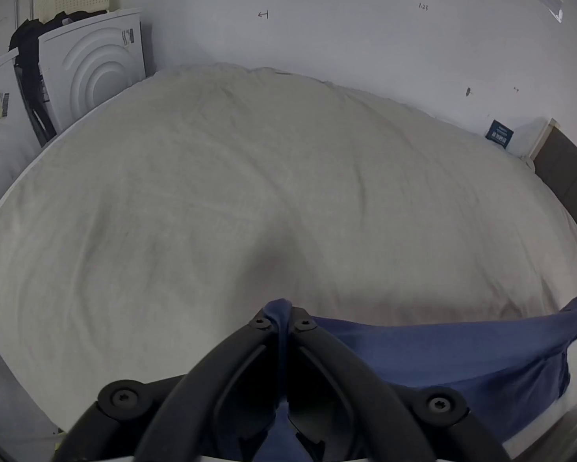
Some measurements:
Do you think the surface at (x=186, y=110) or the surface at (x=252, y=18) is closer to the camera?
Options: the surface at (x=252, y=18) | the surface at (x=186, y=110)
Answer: the surface at (x=186, y=110)
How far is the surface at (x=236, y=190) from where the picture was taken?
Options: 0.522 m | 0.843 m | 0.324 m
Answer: 0.324 m
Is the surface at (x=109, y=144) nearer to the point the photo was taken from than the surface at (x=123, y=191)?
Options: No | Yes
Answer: No
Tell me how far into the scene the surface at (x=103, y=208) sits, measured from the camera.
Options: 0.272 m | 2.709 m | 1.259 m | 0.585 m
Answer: 0.272 m
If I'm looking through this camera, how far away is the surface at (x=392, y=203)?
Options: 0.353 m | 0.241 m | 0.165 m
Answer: 0.353 m
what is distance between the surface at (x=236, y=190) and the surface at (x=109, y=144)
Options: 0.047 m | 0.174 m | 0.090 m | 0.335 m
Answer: 0.335 m
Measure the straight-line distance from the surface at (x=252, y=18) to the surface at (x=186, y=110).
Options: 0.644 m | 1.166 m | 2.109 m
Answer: 0.644 m
